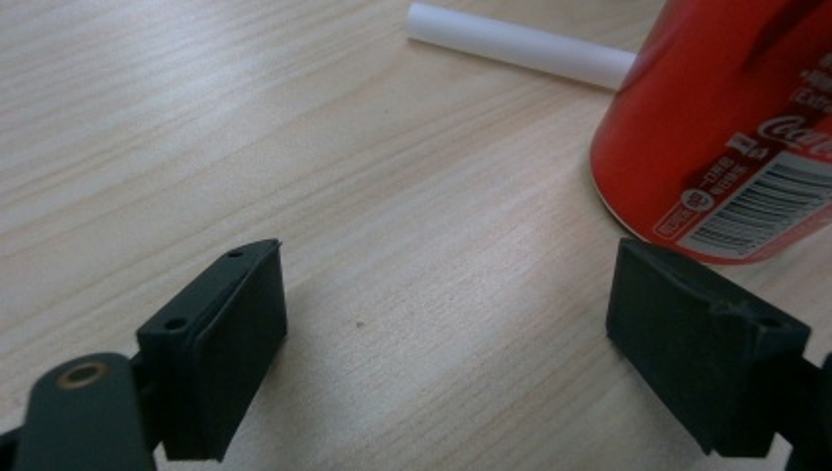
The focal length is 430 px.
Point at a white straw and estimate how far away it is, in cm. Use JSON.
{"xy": [550, 53], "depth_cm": 14.1}
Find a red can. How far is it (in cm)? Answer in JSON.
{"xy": [711, 144], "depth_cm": 8.2}
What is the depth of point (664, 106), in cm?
8.8
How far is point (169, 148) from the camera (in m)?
0.129
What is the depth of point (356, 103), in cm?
13.9
